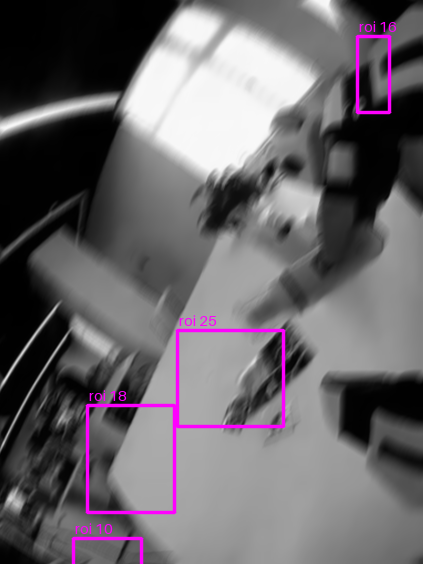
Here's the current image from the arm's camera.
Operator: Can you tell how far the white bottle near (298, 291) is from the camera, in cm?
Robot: 15.5
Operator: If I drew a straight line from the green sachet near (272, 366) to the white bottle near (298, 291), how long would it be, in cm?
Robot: 28.4
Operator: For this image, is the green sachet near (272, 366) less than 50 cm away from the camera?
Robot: Yes
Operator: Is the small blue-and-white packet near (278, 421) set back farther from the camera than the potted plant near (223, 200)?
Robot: No
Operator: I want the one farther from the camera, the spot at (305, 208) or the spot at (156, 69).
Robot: spot at (156, 69)
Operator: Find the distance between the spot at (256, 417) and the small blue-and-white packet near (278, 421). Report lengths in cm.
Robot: 5.7
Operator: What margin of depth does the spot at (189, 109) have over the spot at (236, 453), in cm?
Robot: 178.0
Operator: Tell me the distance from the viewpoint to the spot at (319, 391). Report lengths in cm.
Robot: 27.3
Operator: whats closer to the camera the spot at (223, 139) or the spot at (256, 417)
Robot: spot at (256, 417)
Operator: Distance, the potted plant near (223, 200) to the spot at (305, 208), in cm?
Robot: 49.1
